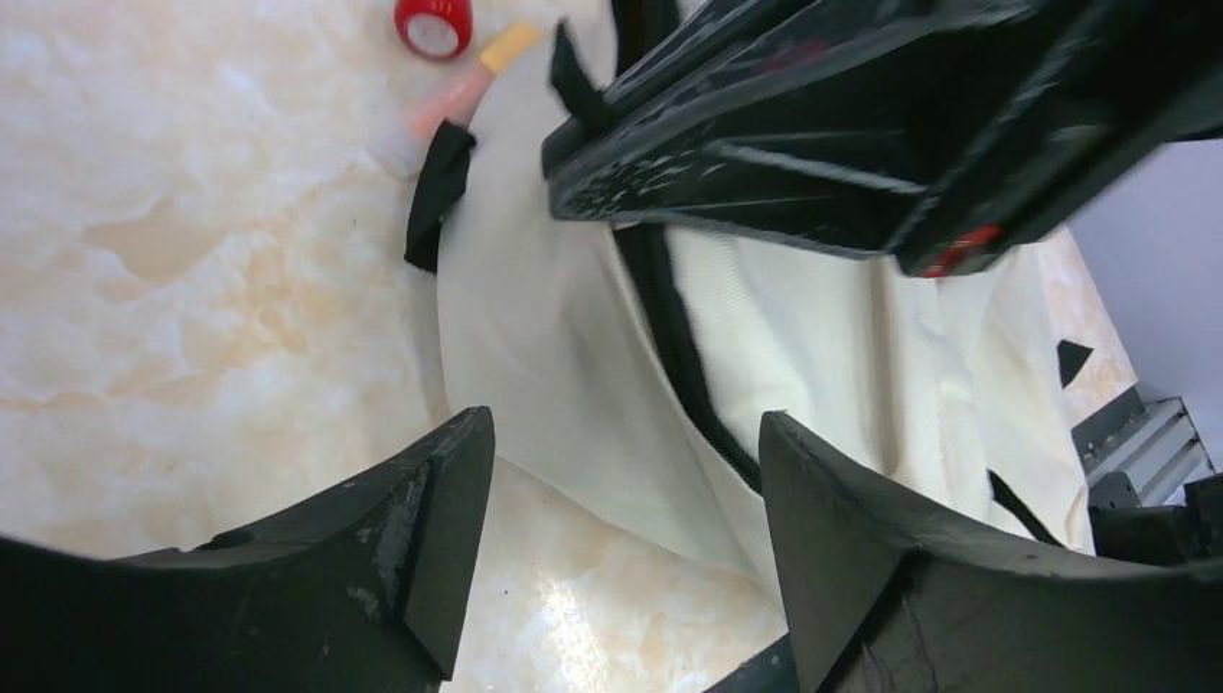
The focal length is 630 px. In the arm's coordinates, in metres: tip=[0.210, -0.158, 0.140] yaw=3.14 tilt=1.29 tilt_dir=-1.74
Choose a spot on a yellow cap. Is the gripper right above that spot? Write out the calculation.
Yellow cap: pixel (519, 36)
Where the gripper would land: (461, 497)
Gap right in the picture ≈ 0.000 m
Gap up in the picture ≈ 0.228 m
Picture right, in the arm's axes = (cos(yaw), sin(yaw)) = (cos(3.14), sin(3.14)) = (-1.000, 0.002)
Picture up, in the arm's axes = (-sin(yaw), cos(yaw)) = (-0.002, -1.000)
Move = gap right × picture right + gap up × picture up = 0.000 × (-1.000, 0.002) + 0.228 × (-0.002, -1.000) = (0.000, -0.228) m
Goal = tip + move = (0.210, -0.158) + (0.000, -0.228) = (0.210, -0.386) m
Length of the move = √(0.000² + (-0.228)²) = 0.228 m
Lined up (within 0.02 m)? 0.228 ≥ 0.02, so no
